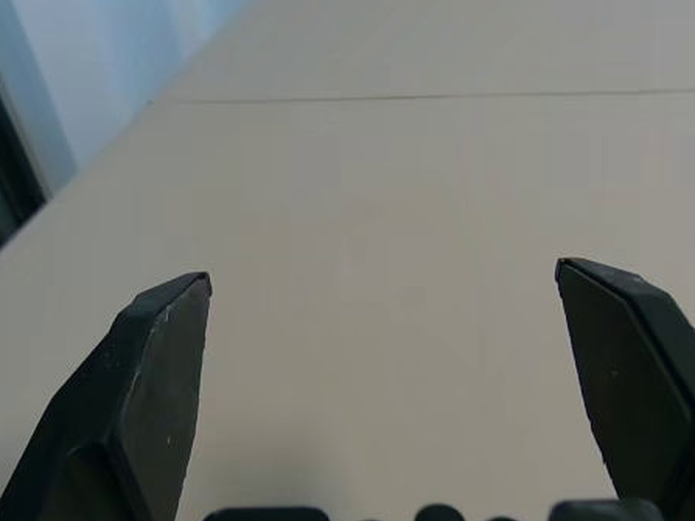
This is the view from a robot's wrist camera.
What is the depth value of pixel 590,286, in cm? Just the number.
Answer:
11.1
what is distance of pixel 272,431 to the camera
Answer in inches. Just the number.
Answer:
9.3
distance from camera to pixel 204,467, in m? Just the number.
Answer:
0.226
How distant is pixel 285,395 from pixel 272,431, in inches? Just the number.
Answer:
0.7
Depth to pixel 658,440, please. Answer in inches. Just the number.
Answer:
3.4
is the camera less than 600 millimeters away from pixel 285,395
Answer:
yes
